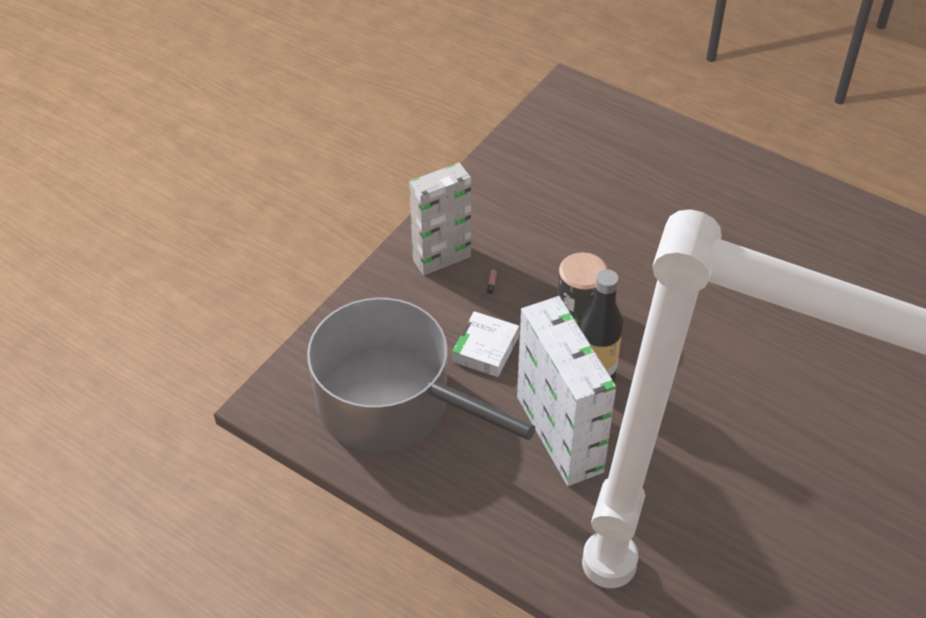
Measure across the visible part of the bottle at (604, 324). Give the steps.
Physical size ≈ 5.7 cm
Edge pixels: (581, 322), (621, 327)
Size in the image = √((621 − 581)² + (327 − 322)²) = 40 px
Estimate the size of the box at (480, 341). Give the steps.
Physical size ≈ 8.0 cm
Edge pixels: (461, 335), (510, 352)
Size in the image = √((510 − 461)² + (352 − 335)²) = 52 px
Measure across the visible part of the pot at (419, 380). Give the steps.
Physical size ≈ 19.6 cm
Edge pixels: (413, 304), (425, 436)
Size in the image = √((425 − 413)² + (436 − 304)²) = 133 px
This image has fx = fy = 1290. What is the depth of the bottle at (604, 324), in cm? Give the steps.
Depth = focal length × physical size / size in the image = 1290 × 5.7 / 40 = 183.8 cm
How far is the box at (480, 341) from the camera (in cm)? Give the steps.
Depth = focal length × physical size / size in the image = 1290 × 8.0 / 52 = 198.5 cm
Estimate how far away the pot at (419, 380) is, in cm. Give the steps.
Depth = focal length × physical size / size in the image = 1290 × 19.6 / 133 = 190.1 cm
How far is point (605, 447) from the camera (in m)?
1.80
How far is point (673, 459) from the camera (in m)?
1.86
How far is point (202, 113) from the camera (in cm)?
356.0
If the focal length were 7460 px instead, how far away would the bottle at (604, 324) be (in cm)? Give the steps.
Depth = focal length × physical size / size in the image = 7460 × 5.7 / 40 = 1063.0 cm
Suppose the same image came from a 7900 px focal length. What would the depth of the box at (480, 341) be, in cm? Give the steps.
Depth = focal length × physical size / size in the image = 7900 × 8.0 / 52 = 1215.4 cm
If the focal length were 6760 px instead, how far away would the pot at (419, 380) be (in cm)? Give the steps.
Depth = focal length × physical size / size in the image = 6760 × 19.6 / 133 = 996.2 cm
